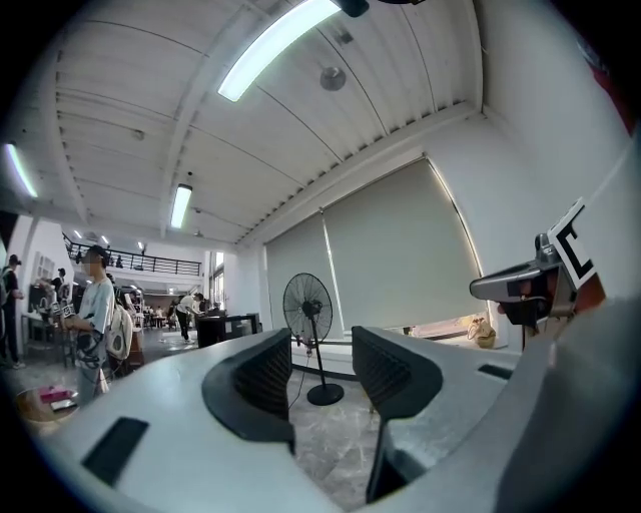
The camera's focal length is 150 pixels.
From where this photo was taken, how far away is the surface at (197,198)?
A. 3.9 ft
B. 2.3 ft
C. 6.6 ft
C
How much distance separates the camera from the surface at (440,286)?
A. 8.3 ft
B. 4.4 ft
C. 2.4 ft
B
which one closer to camera, the surface at (426,329) or the surface at (371,186)?
A. the surface at (426,329)
B. the surface at (371,186)
A
Find the distance between the surface at (316,189) and the camera.
A. 70.9 ft
B. 33.3 ft
C. 15.7 ft
D. 7.4 ft
D
The surface at (292,186) — depth?
A. 31.6 ft
B. 7.7 ft
C. 19.7 ft
D. 12.3 ft
B
Camera distance of the surface at (358,231)?
A. 6.7 ft
B. 3.3 ft
A
Please determine how far apart the surface at (371,186) and the surface at (292,186) are.
A. 4.0 ft
B. 1.1 ft
C. 2.1 ft
A
